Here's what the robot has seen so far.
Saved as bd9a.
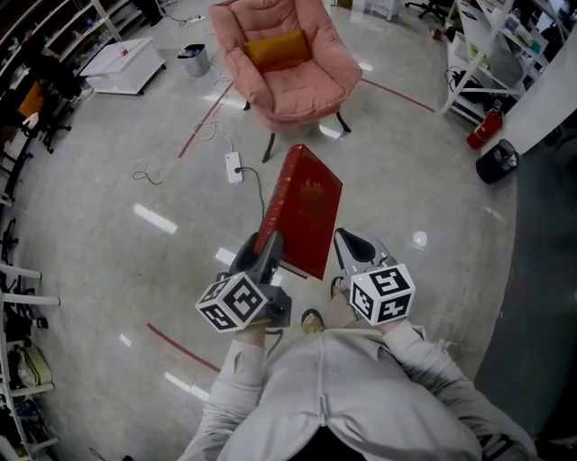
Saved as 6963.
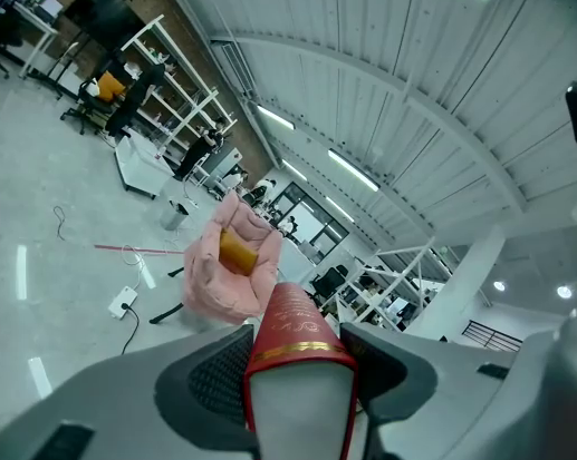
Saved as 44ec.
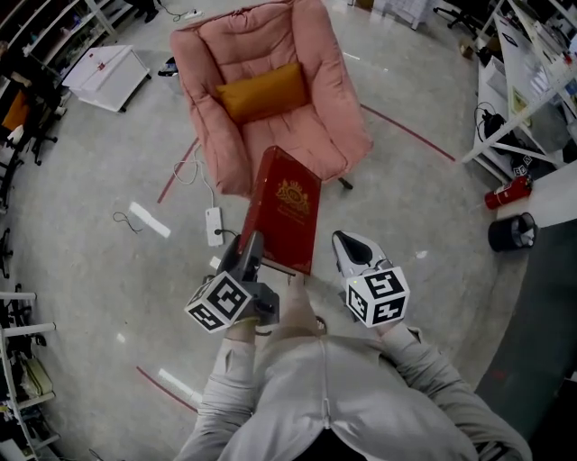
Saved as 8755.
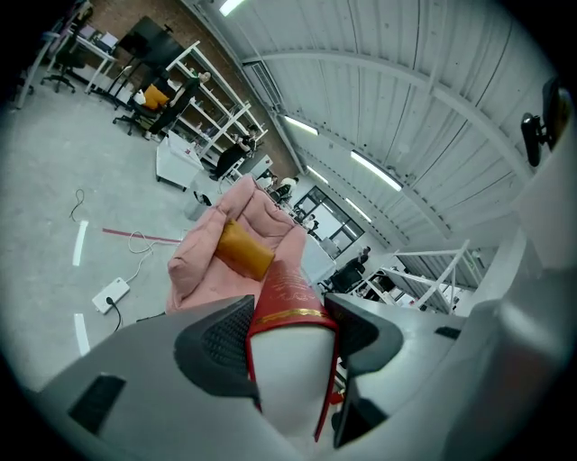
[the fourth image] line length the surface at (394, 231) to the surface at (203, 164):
19ft
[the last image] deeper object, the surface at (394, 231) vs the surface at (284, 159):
The surface at (284, 159)
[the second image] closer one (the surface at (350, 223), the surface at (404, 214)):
The surface at (404, 214)
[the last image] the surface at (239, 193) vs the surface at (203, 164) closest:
The surface at (239, 193)
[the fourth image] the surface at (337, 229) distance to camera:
16ft
